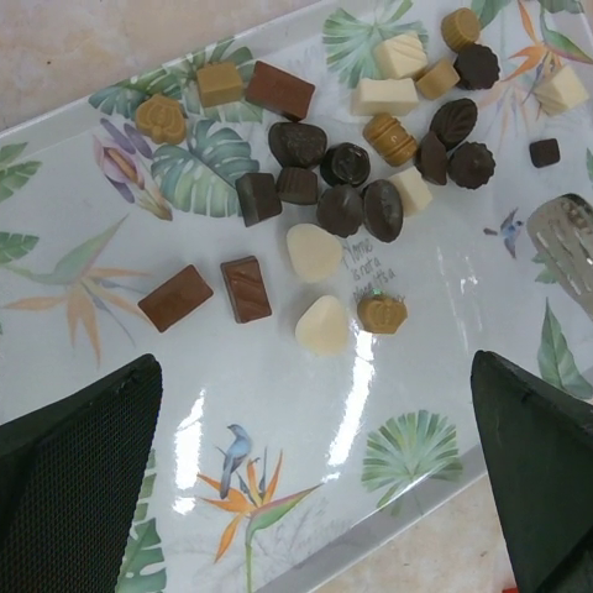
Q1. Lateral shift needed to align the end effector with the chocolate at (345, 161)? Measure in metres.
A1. Right: 0.016 metres.

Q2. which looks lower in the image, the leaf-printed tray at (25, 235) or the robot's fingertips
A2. The robot's fingertips.

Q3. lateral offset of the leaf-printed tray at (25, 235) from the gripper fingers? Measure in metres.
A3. Left: 0.155 metres.

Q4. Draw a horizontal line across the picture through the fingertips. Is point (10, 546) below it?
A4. Yes.

